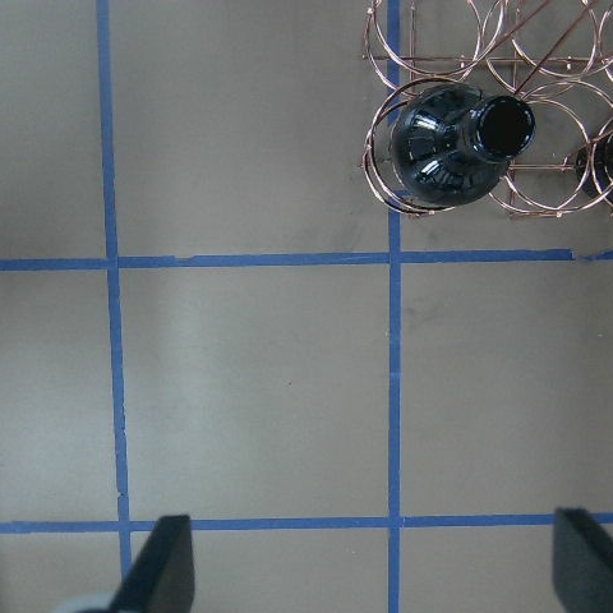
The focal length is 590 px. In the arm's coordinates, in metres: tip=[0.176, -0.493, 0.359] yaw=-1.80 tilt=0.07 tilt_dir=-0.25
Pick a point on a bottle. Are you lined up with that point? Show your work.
Bottle: at (468, 124)
Where the gripper would land: (339, 356)
Offset right in the picture ~ 0.054 m
Offset up in the picture ~ 0.133 m
Picture right, in the arm's axes = (cos(yaw), sin(yaw)) = (cos(-1.80), sin(-1.80)) = (-0.227, -0.974)
Picture up, in the arm's axes = (-sin(yaw), cos(yaw)) = (0.974, -0.227)
Move = offset right * picture right + offset up * picture up = 0.054 * (-0.227, -0.974) + 0.133 * (0.974, -0.227) = (0.117, -0.083) m
Target = tip + move = (0.176, -0.493) + (0.117, -0.083) = (0.293, -0.576) m
Length of the move = sqrt(0.117**2 + (-0.083)**2) = 0.143 m
Lined up (within 0.02 m)? 0.143 >= 0.02, so no
